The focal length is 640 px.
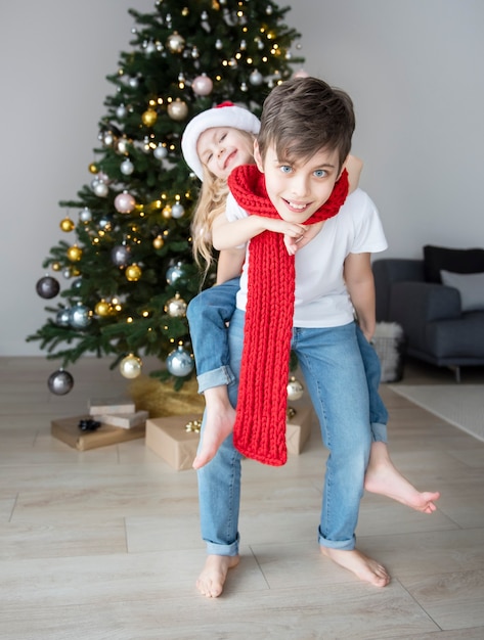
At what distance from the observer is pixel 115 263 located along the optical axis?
2.28 meters

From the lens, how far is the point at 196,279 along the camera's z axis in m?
2.11

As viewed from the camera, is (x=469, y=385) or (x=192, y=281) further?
(x=469, y=385)

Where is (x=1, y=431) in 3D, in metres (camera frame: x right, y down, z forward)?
(-0.89, 0.41, 2.35)

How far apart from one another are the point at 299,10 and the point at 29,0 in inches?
60.4

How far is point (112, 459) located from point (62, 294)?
62 cm

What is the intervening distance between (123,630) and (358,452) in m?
0.58

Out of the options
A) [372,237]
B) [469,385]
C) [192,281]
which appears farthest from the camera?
[469,385]

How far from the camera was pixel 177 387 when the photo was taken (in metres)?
2.19

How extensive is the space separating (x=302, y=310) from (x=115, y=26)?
2858 mm

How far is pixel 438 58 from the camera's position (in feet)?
13.4

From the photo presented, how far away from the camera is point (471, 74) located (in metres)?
4.16

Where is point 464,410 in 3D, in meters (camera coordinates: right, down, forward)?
(0.97, 0.40, 2.79)

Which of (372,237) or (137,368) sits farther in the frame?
(137,368)

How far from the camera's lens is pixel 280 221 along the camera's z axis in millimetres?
1206

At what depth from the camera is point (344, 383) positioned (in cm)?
134

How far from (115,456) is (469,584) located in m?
1.19

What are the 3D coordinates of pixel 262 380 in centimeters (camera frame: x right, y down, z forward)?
(4, 13, 134)

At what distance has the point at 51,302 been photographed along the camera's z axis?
367 cm

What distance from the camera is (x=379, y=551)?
62.0 inches

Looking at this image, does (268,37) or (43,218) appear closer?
(268,37)

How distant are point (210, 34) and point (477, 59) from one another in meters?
2.53

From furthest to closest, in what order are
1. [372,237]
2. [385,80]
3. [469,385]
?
[385,80] → [469,385] → [372,237]
